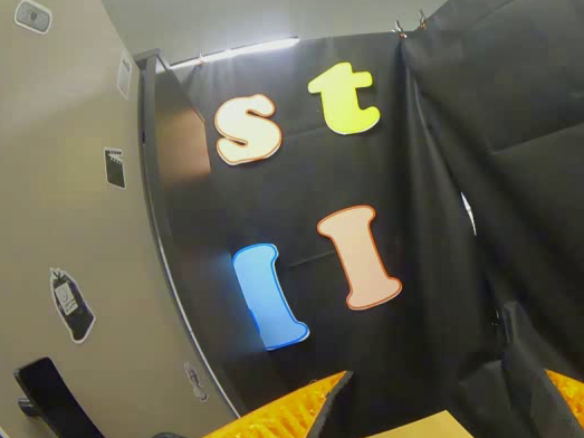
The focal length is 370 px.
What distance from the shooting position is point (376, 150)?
1.071 m

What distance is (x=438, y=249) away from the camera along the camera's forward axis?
0.979 meters

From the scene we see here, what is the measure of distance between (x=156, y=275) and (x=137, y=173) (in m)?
0.133

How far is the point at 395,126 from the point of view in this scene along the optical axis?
1087 millimetres

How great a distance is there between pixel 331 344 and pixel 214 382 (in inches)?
24.42

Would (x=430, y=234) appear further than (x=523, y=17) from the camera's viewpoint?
Yes

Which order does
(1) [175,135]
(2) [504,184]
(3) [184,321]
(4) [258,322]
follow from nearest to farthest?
(3) [184,321] < (1) [175,135] < (2) [504,184] < (4) [258,322]

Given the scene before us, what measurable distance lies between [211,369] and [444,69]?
3.307 feet

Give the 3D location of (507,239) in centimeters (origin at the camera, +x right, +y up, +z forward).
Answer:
(52.5, -5.9, 76.3)

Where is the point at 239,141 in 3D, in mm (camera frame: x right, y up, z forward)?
(-168, 251, 1043)

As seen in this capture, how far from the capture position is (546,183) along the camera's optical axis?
59.7 cm

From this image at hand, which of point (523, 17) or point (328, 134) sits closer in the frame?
point (523, 17)

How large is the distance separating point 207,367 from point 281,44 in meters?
1.143

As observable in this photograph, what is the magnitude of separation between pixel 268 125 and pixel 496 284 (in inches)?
33.89

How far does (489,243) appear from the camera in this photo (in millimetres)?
858

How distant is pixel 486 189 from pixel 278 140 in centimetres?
62.0

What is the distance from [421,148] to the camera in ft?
3.411

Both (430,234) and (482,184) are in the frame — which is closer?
(482,184)

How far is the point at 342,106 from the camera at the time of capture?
109.4 centimetres

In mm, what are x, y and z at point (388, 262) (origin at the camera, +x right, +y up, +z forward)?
(276, -143, 1009)

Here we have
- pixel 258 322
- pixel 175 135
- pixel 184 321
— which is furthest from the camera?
pixel 258 322

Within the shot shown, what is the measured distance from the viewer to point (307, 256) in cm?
100.5

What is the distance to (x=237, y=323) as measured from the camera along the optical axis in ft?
1.942
